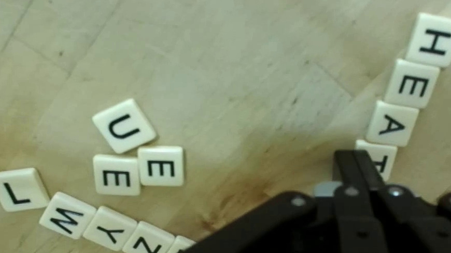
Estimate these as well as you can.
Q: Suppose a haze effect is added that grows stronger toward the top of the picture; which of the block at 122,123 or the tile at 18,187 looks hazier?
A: the block
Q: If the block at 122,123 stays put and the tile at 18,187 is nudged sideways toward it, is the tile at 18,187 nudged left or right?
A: right
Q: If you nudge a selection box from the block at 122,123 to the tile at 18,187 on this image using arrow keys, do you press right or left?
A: left
